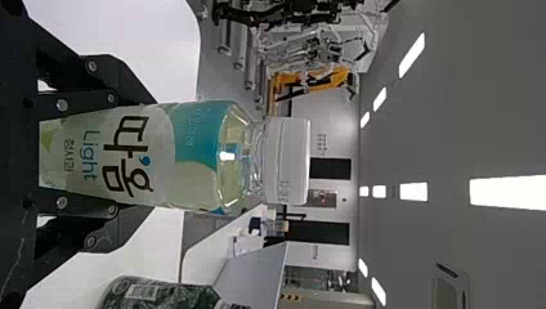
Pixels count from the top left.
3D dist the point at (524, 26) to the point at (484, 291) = 2.5 m
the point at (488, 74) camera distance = 2.9 m
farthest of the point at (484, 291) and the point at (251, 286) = the point at (484, 291)
